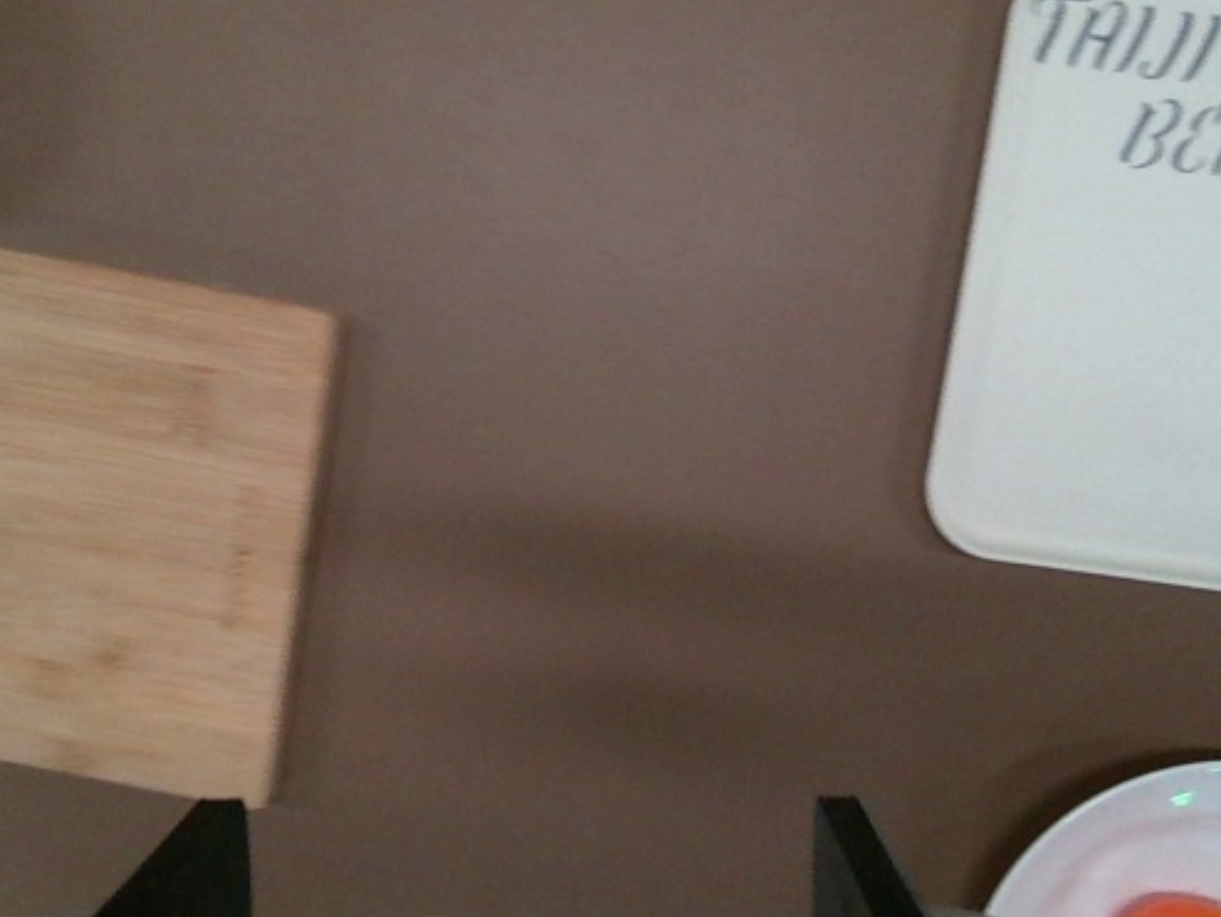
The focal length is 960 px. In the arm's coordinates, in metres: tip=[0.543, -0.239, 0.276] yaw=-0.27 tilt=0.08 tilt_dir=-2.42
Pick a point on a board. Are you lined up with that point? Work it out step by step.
Board: pixel (67, 456)
Where the gripper would land: (599, 496)
Gap right in the picture: about -0.239 m
Gap up in the picture: about 0.025 m
Picture right, in the arm's axes = (cos(yaw), sin(yaw)) = (cos(-0.27), sin(-0.27)) = (0.964, -0.267)
Picture up, in the arm's axes = (-sin(yaw), cos(yaw)) = (0.267, 0.964)
Move = gap right * picture right + gap up * picture up = -0.239 * (0.964, -0.267) + 0.025 * (0.267, 0.964) = (-0.224, 0.088) m
Goal = tip + move = (0.543, -0.239) + (-0.224, 0.088) = (0.319, -0.151) m
Length of the move = sqrt((-0.224)^2 + 0.088^2) = 0.241 m
Lined up (within 0.02 m)? 0.241 >= 0.02, so no
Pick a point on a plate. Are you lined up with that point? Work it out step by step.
Plate: pixel (1160, 409)
Where the gripper would land: (599, 496)
Gap right in the picture: about 0.249 m
Gap up in the picture: about 0.036 m
Picture right, in the arm's axes = (cos(yaw), sin(yaw)) = (cos(-0.27), sin(-0.27)) = (0.964, -0.267)
Picture up, in the arm's axes = (-sin(yaw), cos(yaw)) = (0.267, 0.964)
Move = gap right * picture right + gap up * picture up = 0.249 * (0.964, -0.267) + 0.036 * (0.267, 0.964) = (0.250, -0.032) m
Goal = tip + move = (0.543, -0.239) + (0.250, -0.032) = (0.793, -0.271) m
Length of the move = sqrt(0.250^2 + (-0.032)^2) = 0.252 m
Lined up (within 0.02 m)? 0.252 >= 0.02, so no
